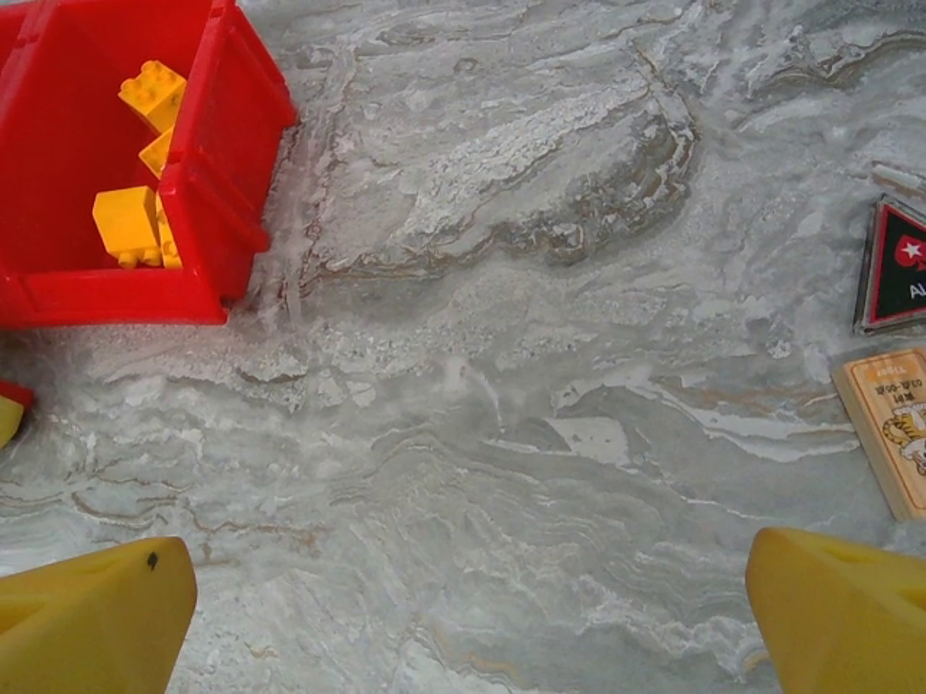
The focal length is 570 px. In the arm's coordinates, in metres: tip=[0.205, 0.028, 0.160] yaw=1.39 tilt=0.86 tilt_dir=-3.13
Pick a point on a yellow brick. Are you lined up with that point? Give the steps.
Yellow brick: at (152, 94)
Spot straight below the gripper: (551, 575)
Offset right in the picture: about -0.205 m
Offset up in the picture: about 0.258 m
Picture right, in the arm's axes = (cos(yaw), sin(yaw)) = (cos(1.39), sin(1.39)) = (0.180, 0.984)
Picture up, in the arm's axes = (-sin(yaw), cos(yaw)) = (-0.984, 0.180)
Move = offset right * picture right + offset up * picture up = -0.205 * (0.180, 0.984) + 0.258 * (-0.984, 0.180) = (-0.291, -0.155) m
New position = tip + move = (0.205, 0.028) + (-0.291, -0.155) = (-0.086, -0.127) m
Distance to move = sqrt((-0.291)^2 + (-0.155)^2) = 0.330 m
Lined up (within 0.02 m)? 0.330 >= 0.02, so no
